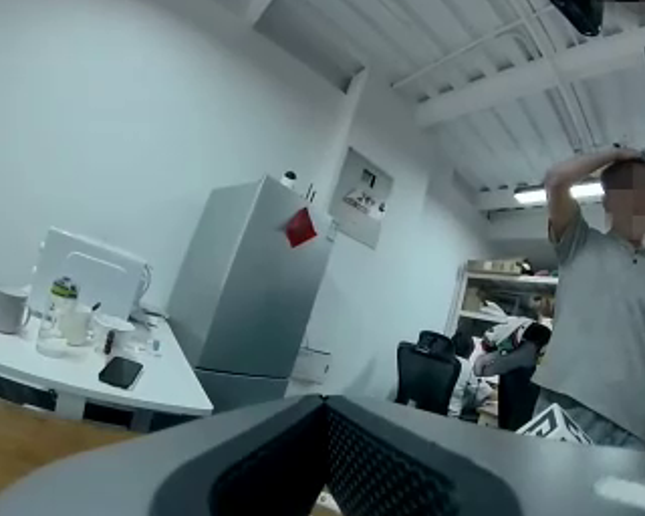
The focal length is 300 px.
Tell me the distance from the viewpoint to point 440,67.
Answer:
Approximately 2011 millimeters.
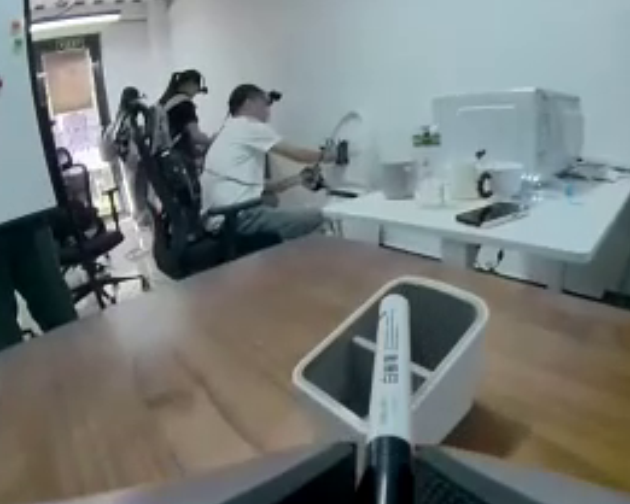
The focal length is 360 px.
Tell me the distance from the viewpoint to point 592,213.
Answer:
Approximately 596 millimeters.
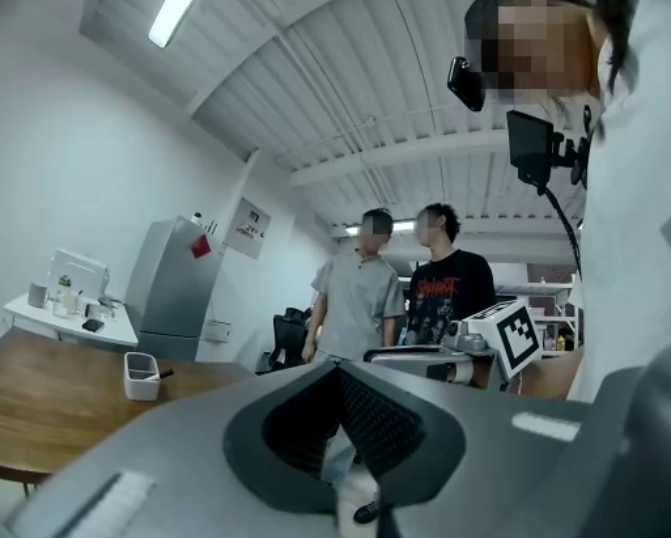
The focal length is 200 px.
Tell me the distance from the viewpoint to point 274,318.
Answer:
Approximately 2360 millimeters.
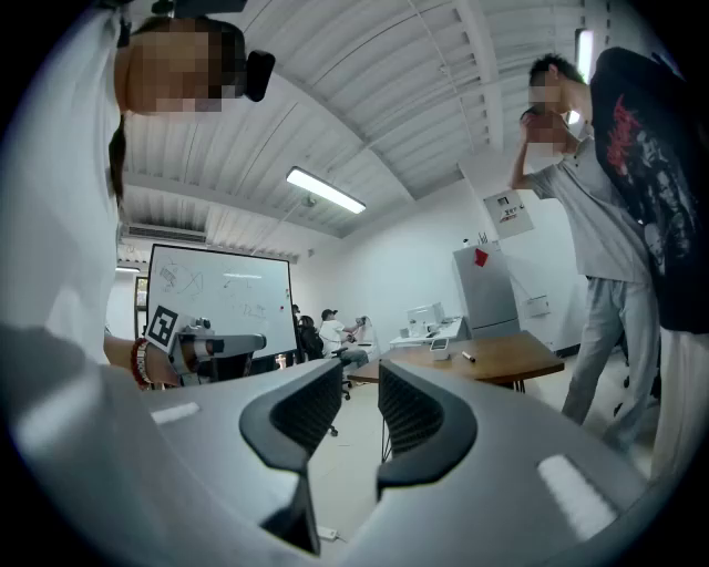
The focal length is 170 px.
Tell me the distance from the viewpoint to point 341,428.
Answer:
Approximately 1356 millimeters.
